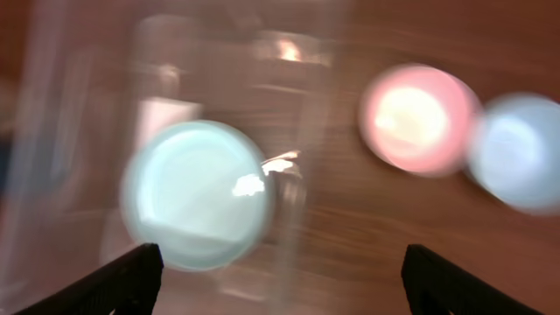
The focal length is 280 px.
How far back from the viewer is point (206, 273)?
0.385m

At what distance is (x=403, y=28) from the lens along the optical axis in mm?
373

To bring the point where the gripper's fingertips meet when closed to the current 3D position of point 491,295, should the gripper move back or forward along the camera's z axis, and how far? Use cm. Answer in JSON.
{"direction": "back", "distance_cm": 3.5}

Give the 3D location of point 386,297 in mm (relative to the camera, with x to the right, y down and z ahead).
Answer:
(140, 183, 364)

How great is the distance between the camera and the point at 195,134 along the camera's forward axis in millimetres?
360

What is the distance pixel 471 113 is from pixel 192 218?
0.382 meters

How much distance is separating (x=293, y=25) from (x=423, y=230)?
1.048ft

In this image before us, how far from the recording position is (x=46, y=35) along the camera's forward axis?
42.2 centimetres

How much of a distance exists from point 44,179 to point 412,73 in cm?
54.3

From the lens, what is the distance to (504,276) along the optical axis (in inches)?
13.81

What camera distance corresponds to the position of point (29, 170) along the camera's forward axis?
41.8 centimetres

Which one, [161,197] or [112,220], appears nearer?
[161,197]

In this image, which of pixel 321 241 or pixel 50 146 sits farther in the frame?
pixel 50 146

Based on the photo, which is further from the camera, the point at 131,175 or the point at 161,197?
the point at 131,175

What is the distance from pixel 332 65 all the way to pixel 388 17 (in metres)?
0.097

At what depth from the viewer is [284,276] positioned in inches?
14.81

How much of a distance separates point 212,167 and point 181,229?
9.0 cm

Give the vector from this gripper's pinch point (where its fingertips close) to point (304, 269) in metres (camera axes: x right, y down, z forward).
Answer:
(0.035, 0.115, 0.280)

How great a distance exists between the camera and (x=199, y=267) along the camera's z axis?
36.0cm

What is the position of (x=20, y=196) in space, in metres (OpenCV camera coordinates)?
(-0.382, 0.060, 0.418)

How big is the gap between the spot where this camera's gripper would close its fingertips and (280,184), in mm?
286

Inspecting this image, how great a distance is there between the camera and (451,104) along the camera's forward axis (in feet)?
1.175

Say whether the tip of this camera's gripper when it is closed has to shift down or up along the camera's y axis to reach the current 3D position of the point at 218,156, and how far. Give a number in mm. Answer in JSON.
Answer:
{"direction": "up", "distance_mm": 35}

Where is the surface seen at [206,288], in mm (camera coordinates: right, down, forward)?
(-96, 180, 386)

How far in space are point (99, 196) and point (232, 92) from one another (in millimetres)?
244
